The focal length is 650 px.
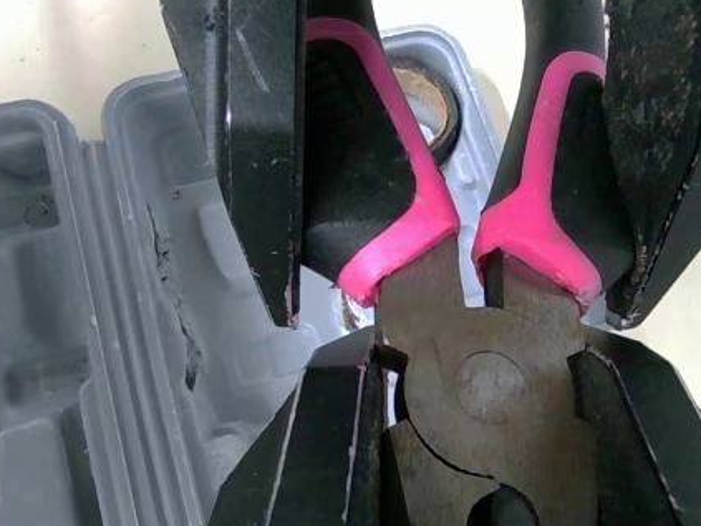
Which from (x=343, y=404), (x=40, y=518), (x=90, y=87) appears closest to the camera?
(x=343, y=404)

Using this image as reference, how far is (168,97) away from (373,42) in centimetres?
13.8

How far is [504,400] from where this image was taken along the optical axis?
7.6 centimetres

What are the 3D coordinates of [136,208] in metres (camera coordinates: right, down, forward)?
(-0.063, -0.016, 0.201)

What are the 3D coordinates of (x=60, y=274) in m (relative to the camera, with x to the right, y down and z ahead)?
(-0.087, 0.004, 0.203)

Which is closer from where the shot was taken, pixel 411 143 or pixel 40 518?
pixel 411 143

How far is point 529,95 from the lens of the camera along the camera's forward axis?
0.095 m

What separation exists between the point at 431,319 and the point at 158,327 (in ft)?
0.414

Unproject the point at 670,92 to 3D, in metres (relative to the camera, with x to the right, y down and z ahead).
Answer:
(0.038, -0.021, 0.076)

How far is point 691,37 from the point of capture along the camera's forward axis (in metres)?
0.072

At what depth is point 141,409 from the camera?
0.602ft

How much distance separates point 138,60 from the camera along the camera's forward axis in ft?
0.774

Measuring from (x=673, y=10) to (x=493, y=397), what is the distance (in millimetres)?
51

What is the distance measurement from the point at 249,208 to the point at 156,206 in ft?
0.453

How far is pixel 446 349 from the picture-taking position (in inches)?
3.11

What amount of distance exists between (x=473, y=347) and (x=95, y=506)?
14.2 cm

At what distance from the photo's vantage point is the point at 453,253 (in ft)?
0.278

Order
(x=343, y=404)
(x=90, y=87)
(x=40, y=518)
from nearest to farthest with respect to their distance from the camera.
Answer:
(x=343, y=404)
(x=40, y=518)
(x=90, y=87)

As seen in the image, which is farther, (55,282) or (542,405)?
(55,282)

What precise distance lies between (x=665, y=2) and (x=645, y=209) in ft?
0.082

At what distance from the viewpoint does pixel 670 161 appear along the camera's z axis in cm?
7.5

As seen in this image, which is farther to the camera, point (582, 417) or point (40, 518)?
point (40, 518)

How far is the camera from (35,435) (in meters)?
0.185
